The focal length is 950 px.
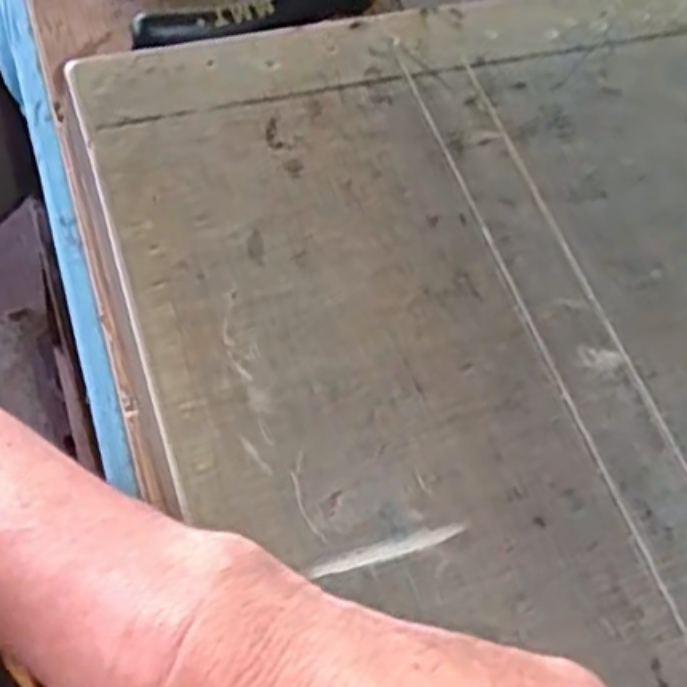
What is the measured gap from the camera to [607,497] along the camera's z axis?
0.936 ft

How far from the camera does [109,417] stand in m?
0.323

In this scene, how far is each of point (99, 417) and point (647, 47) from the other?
0.858 ft

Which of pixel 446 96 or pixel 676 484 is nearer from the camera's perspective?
pixel 676 484

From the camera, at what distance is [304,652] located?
19.2 centimetres

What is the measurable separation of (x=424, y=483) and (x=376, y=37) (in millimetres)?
185

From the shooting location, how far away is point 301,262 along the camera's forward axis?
0.311 m

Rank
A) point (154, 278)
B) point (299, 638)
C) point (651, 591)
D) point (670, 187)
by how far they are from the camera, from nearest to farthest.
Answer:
point (299, 638) < point (651, 591) < point (154, 278) < point (670, 187)

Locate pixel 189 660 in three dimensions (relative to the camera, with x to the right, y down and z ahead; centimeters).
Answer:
(-3.0, 6.2, 18.7)

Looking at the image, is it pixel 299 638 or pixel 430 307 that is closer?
pixel 299 638

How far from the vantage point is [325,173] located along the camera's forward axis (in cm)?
33.3

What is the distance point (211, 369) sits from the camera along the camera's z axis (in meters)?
0.288

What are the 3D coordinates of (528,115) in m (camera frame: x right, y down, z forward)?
(0.070, -0.086, 0.360)

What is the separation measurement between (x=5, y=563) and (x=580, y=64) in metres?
0.289

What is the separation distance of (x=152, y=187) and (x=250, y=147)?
1.51 inches

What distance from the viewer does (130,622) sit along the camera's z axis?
0.194 meters

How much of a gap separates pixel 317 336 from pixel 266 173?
66 mm

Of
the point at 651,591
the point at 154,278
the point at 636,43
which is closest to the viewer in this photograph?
the point at 651,591

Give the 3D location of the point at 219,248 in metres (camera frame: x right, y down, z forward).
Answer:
(-0.041, -0.031, 0.310)

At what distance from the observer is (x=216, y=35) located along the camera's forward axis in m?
0.363

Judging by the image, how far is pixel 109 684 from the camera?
0.188 meters

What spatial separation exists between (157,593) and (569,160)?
22.8 cm
